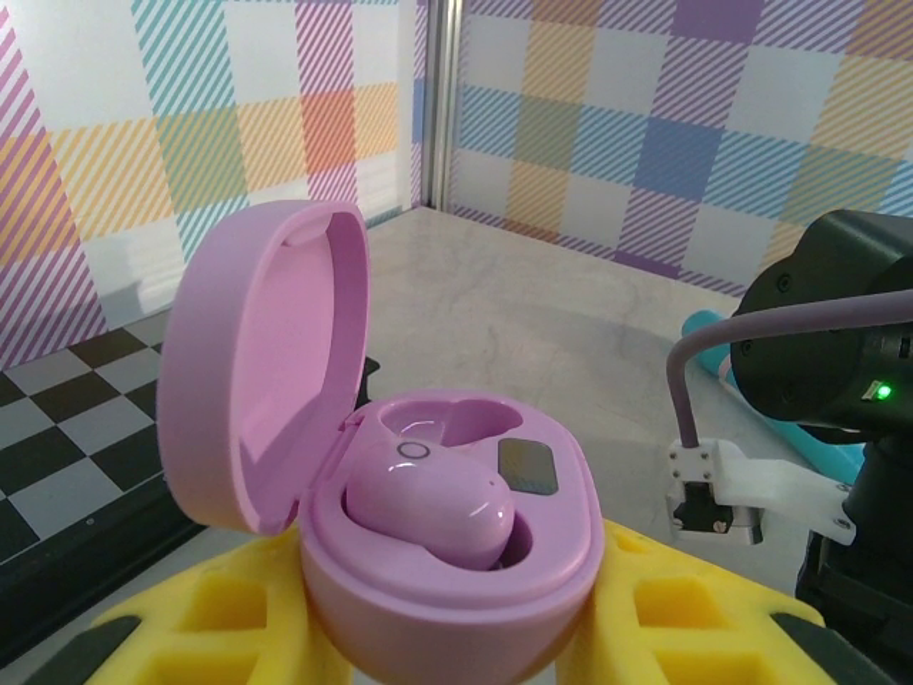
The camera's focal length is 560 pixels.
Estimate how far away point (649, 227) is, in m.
0.74
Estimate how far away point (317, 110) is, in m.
0.64
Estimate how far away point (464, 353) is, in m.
0.50
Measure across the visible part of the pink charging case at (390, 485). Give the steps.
True size ≈ 5.7 cm
Opposite edges: (186, 271), (553, 657)
Apparent size = √((553 - 186)² + (657 - 271)²) = 533 px
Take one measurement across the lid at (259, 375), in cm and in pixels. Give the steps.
True size ≈ 3.7 cm
Opposite edges: (239, 528), (284, 202)
Apparent size = √((284 - 239)² + (528 - 202)²) = 329 px
